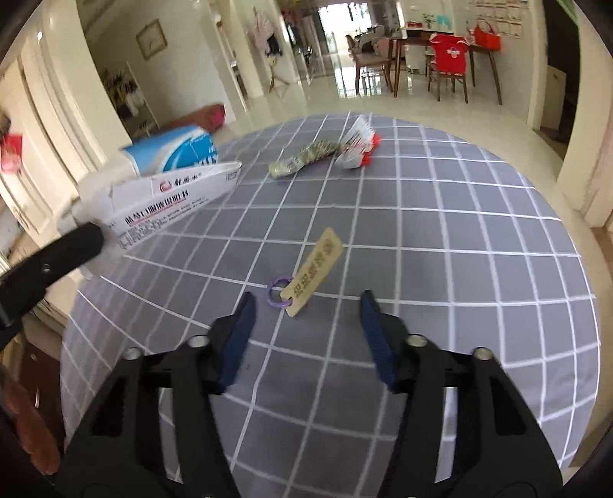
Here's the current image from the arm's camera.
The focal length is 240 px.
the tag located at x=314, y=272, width approx. 15 millimeters
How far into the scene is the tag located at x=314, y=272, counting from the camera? approx. 124 millimeters
